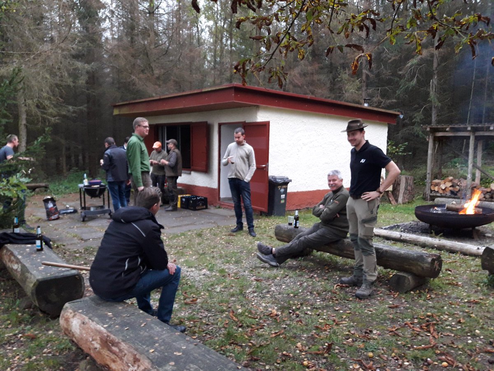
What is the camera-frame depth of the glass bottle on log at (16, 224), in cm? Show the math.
Edges: (16, 216), (16, 232)
True size across the line of sight ≈ 22.0 cm
Apparent size = 232 − 216 = 16 px
Focal length ≈ 380 px
Depth = focal length × true size / apparent size = 380 × 22.0 / 16 = 522.5 cm
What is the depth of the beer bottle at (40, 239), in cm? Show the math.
Edges: (38, 225), (39, 251)
True size across the line of sight ≈ 30.0 cm
Apparent size = √((39 − 38)² + (251 − 225)²) = 26 px
Depth = focal length × true size / apparent size = 380 × 30.0 / 26 = 438.5 cm
